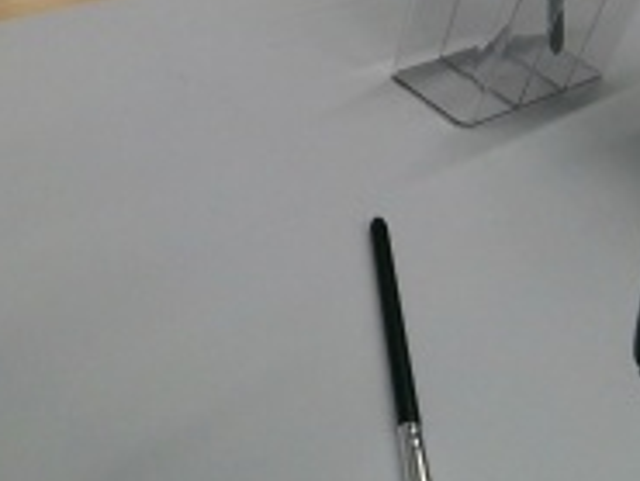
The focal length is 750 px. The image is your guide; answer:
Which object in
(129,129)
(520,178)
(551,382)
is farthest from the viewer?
(520,178)

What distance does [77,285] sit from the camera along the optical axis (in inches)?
10.84

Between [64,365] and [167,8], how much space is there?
26.7cm

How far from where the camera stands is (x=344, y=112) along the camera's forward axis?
1.282 ft

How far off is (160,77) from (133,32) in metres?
0.049

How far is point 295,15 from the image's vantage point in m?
0.461

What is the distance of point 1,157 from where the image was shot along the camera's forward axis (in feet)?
1.047

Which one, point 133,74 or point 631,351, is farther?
point 133,74

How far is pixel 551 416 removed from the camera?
0.274m

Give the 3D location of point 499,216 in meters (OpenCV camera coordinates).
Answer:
(0.079, -0.012, 0.351)

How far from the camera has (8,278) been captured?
0.891ft

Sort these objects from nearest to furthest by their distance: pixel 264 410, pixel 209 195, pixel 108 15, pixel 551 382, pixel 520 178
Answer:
pixel 264 410, pixel 551 382, pixel 209 195, pixel 520 178, pixel 108 15

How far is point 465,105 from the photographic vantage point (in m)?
0.392

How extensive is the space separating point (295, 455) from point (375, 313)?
70mm

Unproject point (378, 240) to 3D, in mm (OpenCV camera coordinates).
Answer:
(23, 0, 316)

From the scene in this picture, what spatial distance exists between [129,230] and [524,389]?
0.529ft

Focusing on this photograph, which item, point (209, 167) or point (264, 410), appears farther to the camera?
point (209, 167)

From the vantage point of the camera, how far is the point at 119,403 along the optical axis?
0.801ft

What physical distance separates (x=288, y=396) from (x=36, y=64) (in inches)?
9.19

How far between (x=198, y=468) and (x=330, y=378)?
5.8 centimetres

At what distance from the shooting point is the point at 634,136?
0.419m

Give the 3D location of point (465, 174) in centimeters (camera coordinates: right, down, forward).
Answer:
(6.8, -3.2, 37.0)

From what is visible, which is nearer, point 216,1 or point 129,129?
point 129,129
